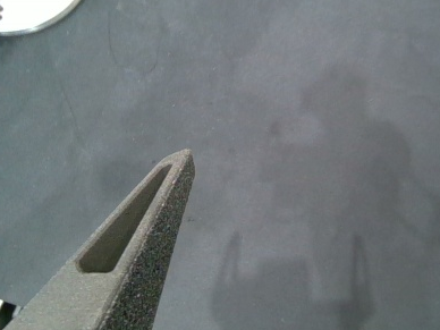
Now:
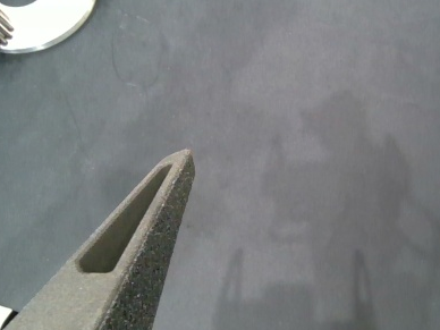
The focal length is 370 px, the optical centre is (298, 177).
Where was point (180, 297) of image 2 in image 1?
[181, 292]
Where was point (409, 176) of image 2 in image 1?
[417, 171]
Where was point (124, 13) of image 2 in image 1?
out of view
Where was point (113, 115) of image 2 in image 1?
[111, 102]
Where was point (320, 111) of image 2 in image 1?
[326, 102]
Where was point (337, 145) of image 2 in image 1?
[343, 138]
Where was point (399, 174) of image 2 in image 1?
[406, 168]
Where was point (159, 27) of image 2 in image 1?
[158, 9]
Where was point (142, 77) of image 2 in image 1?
[140, 63]
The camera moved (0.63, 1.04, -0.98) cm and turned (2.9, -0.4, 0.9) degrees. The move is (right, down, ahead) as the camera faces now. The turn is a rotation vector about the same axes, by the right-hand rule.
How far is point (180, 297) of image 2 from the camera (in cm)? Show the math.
Match in image 1: (181, 292)
Lens distortion: small
Corrected for the turn = (181, 292) rotated by (-2.9, 0.4, -0.9) degrees = (184, 314)
Disparity in y = 314 - 297 = 17 px
Pixels from centre = 314 - 177 = 137 px
Depth = (focal length * move down - pixels from centre * move ahead) / disparity = (370 * 1.04 - 137 * (-0.98)) / 17 = (384.8 - (-134.26)) / 17 = 519.06 / 17 = 30.5 cm
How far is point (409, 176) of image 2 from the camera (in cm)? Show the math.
Match in image 1: (417, 171)
Lens distortion: small
Corrected for the turn = (417, 171) rotated by (-2.9, 0.4, -0.9) degrees = (420, 188)
Disparity in y = 188 - 176 = 12 px
Pixels from centre = 188 - 177 = 11 px
Depth = (focal length * move down - pixels from centre * move ahead) / disparity = (370 * 1.04 - 11 * (-0.98)) / 12 = (384.8 - (-10.78)) / 12 = 395.58 / 12 = 33.0 cm
